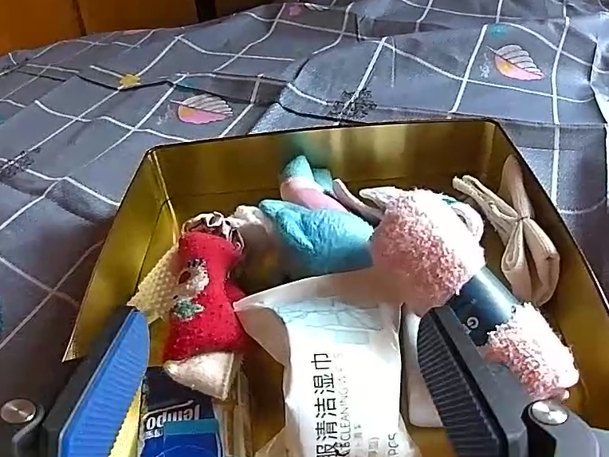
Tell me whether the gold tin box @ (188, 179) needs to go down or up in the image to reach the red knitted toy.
down
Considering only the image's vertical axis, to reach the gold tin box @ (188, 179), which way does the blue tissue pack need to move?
up
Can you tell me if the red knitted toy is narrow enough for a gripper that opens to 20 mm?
no
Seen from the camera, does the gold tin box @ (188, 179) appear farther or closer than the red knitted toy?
farther
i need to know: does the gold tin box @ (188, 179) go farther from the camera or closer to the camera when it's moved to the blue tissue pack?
closer
